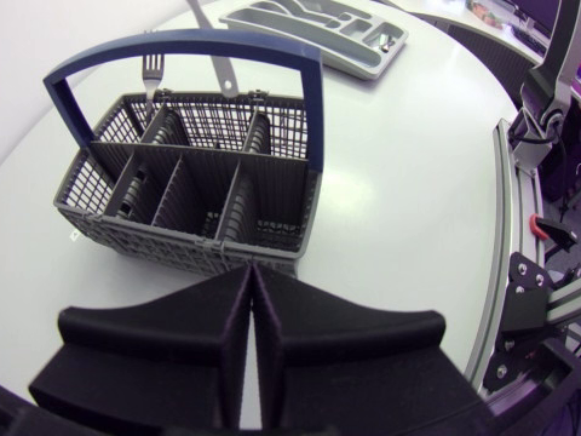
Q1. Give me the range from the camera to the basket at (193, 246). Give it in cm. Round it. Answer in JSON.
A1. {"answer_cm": 18}

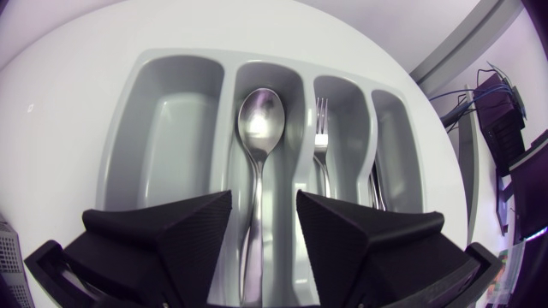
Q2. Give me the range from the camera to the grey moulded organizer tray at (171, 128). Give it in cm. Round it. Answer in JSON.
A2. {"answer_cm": 18}

